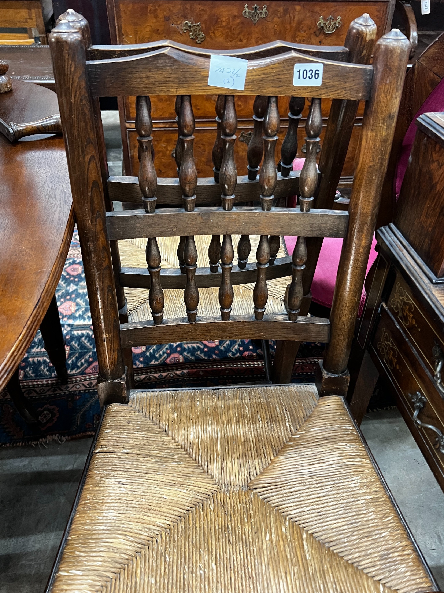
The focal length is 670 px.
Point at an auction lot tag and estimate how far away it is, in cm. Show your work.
Position in the image: (227, 72)
Edges: (209, 68), (245, 76)
Size in pixels = √((245 − 209)² + (76 − 68)²) = 37 px
True size ≈ 4.7 cm
Distance = focal length × true size / size in pixels = 670 × 4.7 / 37 = 85.1 cm
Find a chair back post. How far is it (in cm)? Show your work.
Position in the image: (87, 204)
Edges: (64, 23), (114, 399)
Size in pixels = √((114 − 64)² + (399 − 23)²) = 379 px
True size ≈ 52.5 cm
Distance = focal length × true size / size in pixels = 670 × 52.5 / 379 = 92.8 cm
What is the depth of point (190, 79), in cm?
86.6
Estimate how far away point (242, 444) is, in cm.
106.6
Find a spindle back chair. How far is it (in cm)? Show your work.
Position in the image: (231, 189)
Edges: (86, 266), (399, 88)
Size in pixels = √((399 − 86)² + (266 − 88)²) = 360 px
True size ≈ 52.2 cm
Distance = focal length × true size / size in pixels = 670 × 52.2 / 360 = 97.2 cm
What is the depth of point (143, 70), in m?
0.85
